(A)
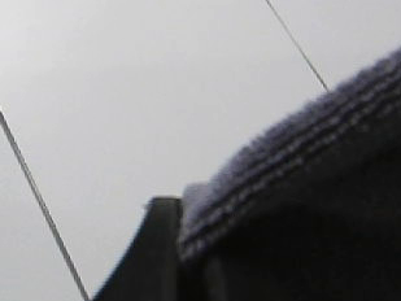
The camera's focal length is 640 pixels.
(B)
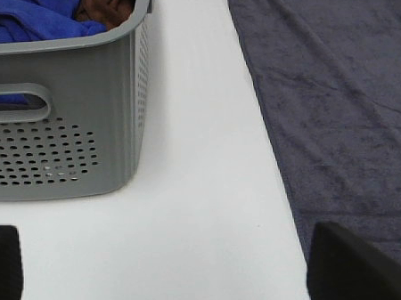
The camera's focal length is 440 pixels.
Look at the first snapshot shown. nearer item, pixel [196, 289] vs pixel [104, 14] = Pixel [196, 289]
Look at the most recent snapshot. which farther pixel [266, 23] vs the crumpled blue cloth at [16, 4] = Pixel [266, 23]
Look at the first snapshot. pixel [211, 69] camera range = 85.4 centimeters
